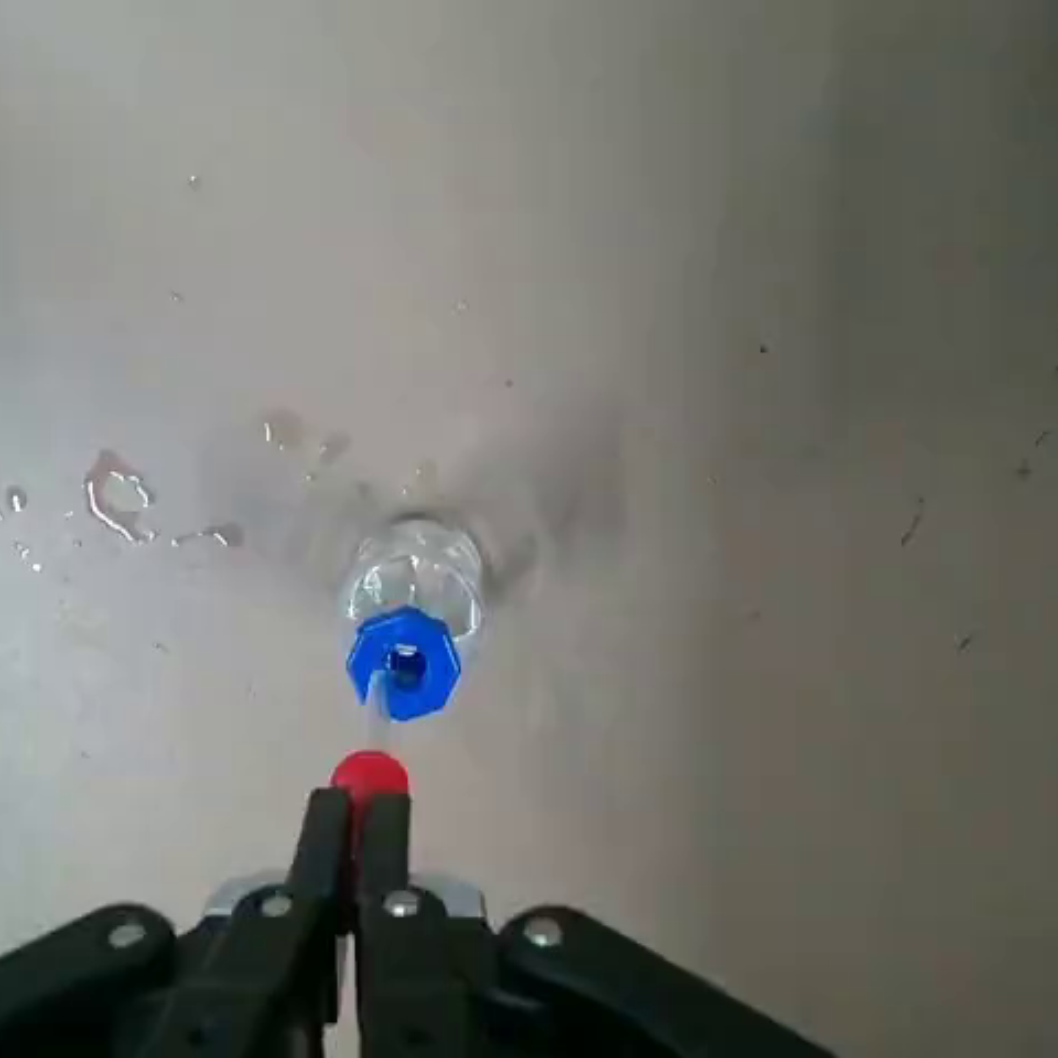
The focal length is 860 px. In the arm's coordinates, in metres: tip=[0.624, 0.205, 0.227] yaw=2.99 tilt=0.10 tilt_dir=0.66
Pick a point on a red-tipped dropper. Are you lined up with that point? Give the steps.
Red-tipped dropper: at (369, 772)
Spot straight below the gripper: (409, 638)
Gap right in the picture ≈ 0.001 m
Gap up in the picture ≈ 0.008 m, ignoring height (the point only appears below the landing spot because of the viewpoint)
Picture right, in the arm's axes = (cos(yaw), sin(yaw)) = (cos(2.99), sin(2.99)) = (-0.989, 0.151)
Picture up, in the arm's axes = (-sin(yaw), cos(yaw)) = (-0.151, -0.989)
Move = gap right * picture right + gap up * picture up = 0.001 * (-0.989, 0.151) + 0.008 * (-0.151, -0.989) = (-0.002, -0.008) m
Goal = tip + move = (0.624, 0.205) + (-0.002, -0.008) = (0.622, 0.197) m
Distance to move = sqrt((-0.002)^2 + (-0.008)^2) = 0.008 m
Lined up (within 0.02 m)? 0.008 < 0.02, so yes
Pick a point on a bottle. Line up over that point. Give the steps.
Bottle: at (413, 594)
Spot straight below the gripper: (409, 638)
Gap right in the picture ≈ 0.000 m
Gap up in the picture ≈ 0.007 m
Picture right, in the arm's axes = (cos(yaw), sin(yaw)) = (cos(2.99), sin(2.99)) = (-0.989, 0.151)
Picture up, in the arm's axes = (-sin(yaw), cos(yaw)) = (-0.151, -0.989)
Move = gap right * picture right + gap up * picture up = 0.000 * (-0.989, 0.151) + 0.007 * (-0.151, -0.989) = (-0.001, -0.007) m
Goal = tip + move = (0.624, 0.205) + (-0.001, -0.007) = (0.623, 0.198) m
Distance to move = sqrt((-0.001)^2 + (-0.007)^2) = 0.007 m
Lined up already (within 0.02 m)? 0.007 < 0.02, so yes
